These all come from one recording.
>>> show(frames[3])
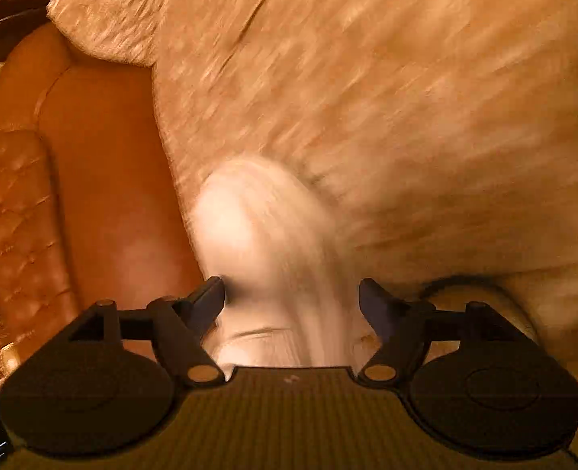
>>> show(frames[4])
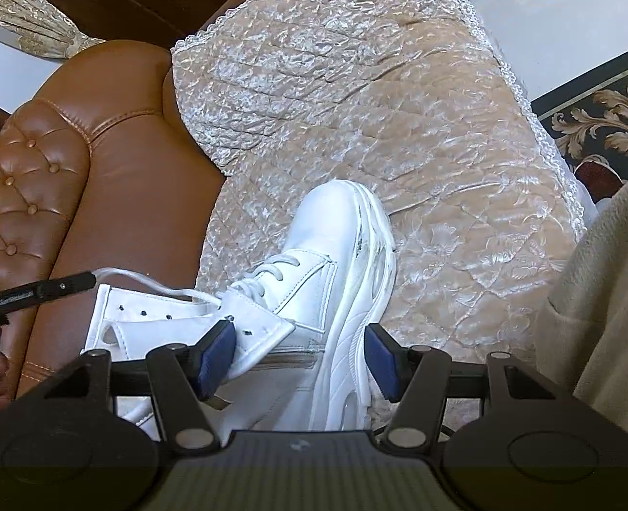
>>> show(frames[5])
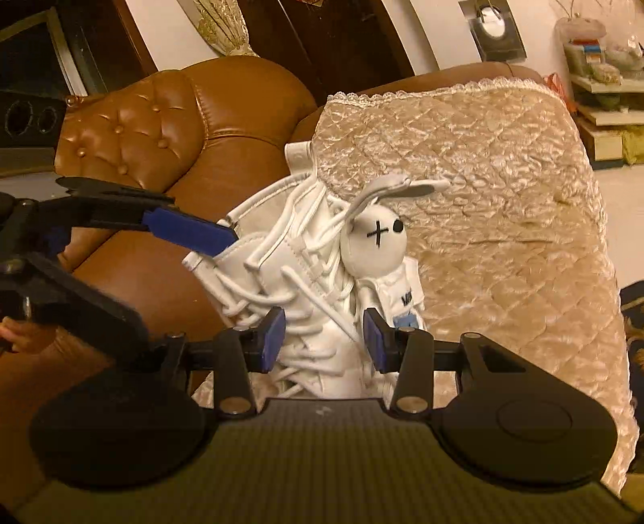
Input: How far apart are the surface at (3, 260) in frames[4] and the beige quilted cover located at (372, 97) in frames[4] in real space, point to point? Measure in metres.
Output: 0.678 m
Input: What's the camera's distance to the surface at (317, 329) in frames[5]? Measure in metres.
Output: 0.151 m
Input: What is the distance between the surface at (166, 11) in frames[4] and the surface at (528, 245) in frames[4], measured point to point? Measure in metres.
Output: 2.200 m
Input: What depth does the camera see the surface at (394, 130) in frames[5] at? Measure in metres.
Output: 0.514 m
